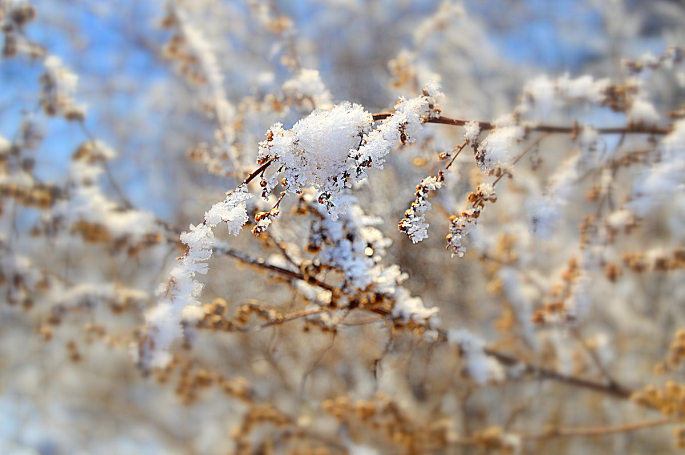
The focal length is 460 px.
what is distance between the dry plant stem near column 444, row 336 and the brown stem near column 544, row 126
approximately 0.054 m
